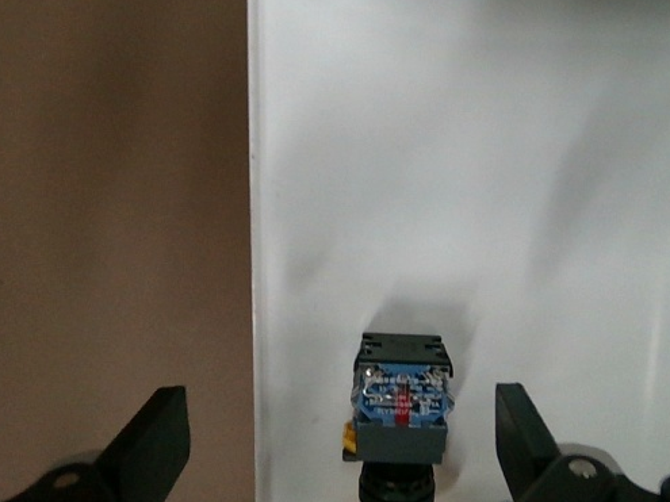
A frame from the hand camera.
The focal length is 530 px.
Q1. How would the gripper need to translate, in its own coordinates, for its tips to touch the yellow button at (402, 398) (cm)?
A1. right 2.0 / down 1.3 / forward 2.3

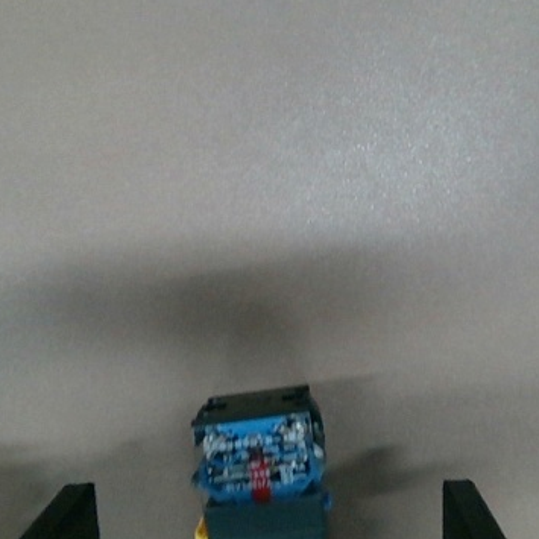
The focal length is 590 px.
Q2. How would the gripper need to translate, in its own coordinates, for its tips to touch the yellow button at (202, 536) (cm)?
A2. left 2.0 / down 1.5 / forward 0.2

